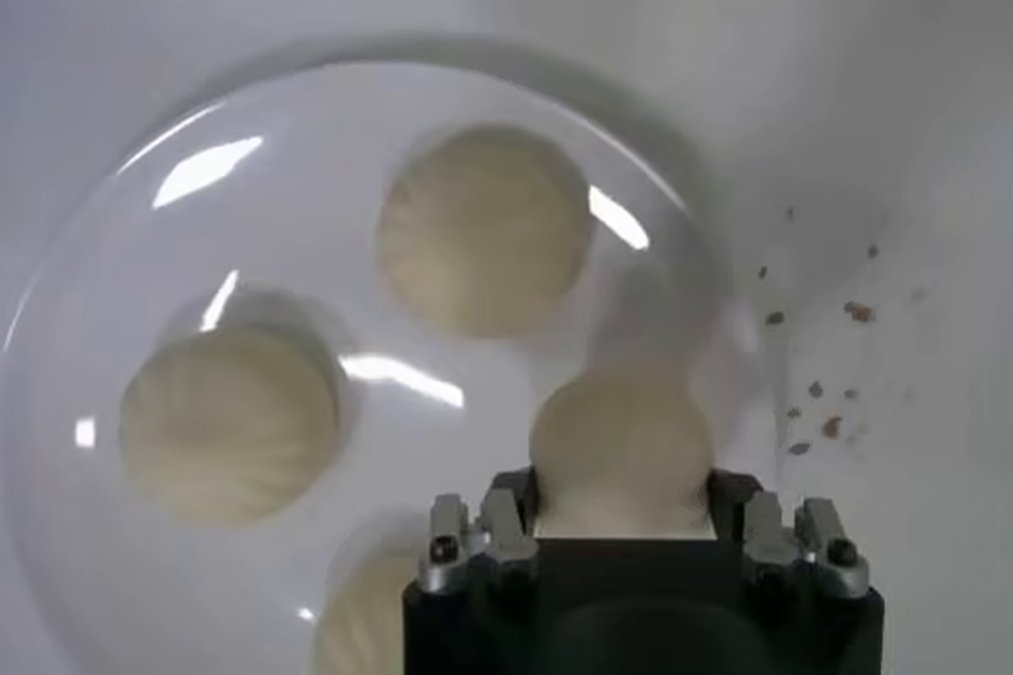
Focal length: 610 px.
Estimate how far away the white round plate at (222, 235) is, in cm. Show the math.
Physical size ≈ 19.7 cm
Opposite edges: (237, 94), (421, 528)
Size in pixels = √((421 - 237)² + (528 - 94)²) = 471 px
Depth = focal length × physical size / size in pixels = 610 × 19.7 / 471 = 25.5 cm
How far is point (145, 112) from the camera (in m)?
0.256
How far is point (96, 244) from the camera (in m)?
0.236
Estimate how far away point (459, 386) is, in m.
0.274
